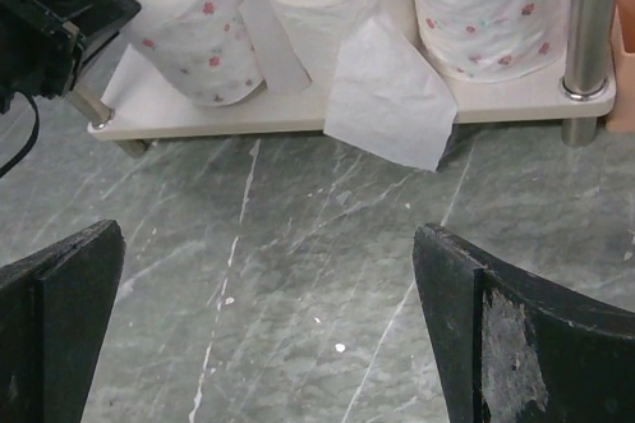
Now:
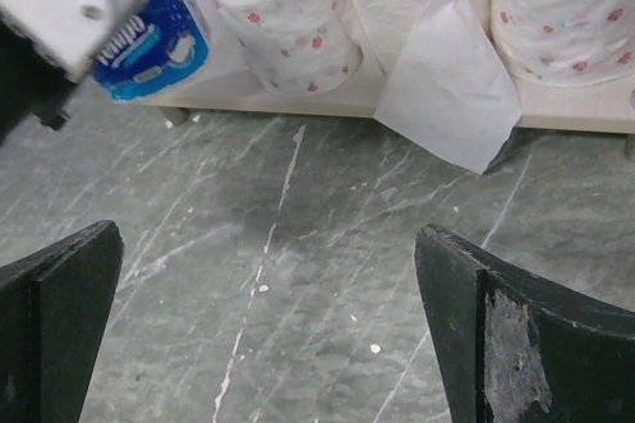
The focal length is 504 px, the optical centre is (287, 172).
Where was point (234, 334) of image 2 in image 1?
[203, 348]
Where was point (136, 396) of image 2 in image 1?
[110, 422]
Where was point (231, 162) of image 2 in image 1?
[192, 181]
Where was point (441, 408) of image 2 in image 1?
[406, 398]
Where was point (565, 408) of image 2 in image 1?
on the gripper
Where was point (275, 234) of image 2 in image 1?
[238, 247]
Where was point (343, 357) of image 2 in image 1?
[310, 359]
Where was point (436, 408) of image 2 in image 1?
[401, 398]
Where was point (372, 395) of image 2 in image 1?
[340, 393]
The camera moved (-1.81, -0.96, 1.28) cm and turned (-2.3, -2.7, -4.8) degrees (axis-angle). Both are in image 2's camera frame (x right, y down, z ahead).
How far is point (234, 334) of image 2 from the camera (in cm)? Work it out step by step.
In image 1: (203, 348)
Lens distortion: small
Corrected for the turn = (203, 348) rotated by (2.3, 2.7, 4.8) degrees = (215, 318)
Shift in x = 215 - 234 = -19 px
Pixels from centre = 215 - 287 = -72 px
Depth = (focal length × move right - pixels from centre × move ahead) / shift = (504 × (-1.81) - (-72) × 1.28) / (-19) = (-912.24 - (-92.16)) / (-19) = -820.08 / (-19) = 43.2 cm
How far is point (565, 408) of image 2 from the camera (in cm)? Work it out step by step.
In image 1: it moves with the camera, so can't triangulate
Depth by eye ≈ 7.3 cm
